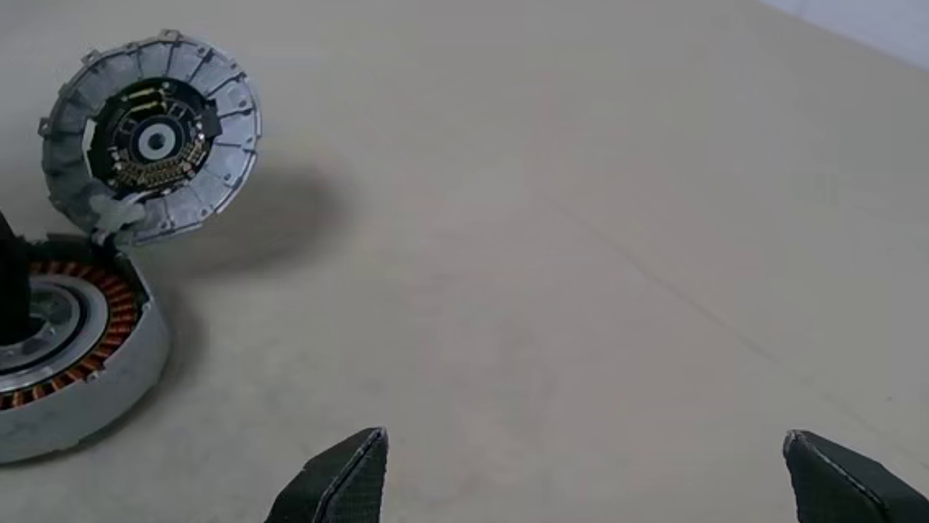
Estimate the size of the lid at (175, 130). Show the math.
Real span ≈ 7.1 cm
Edge pixels: (45, 168), (258, 107)
Span in pixels = √((258 − 45)² + (168 − 107)²) = 222 px
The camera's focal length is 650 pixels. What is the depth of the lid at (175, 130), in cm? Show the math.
Depth = focal length × real span / span in pixels = 650 × 7.1 / 222 = 20.8 cm
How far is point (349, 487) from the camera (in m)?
0.09
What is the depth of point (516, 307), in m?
0.25
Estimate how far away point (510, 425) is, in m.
0.21
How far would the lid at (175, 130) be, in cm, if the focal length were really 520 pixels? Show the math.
Depth = focal length × real span / span in pixels = 520 × 7.1 / 222 = 16.6 cm
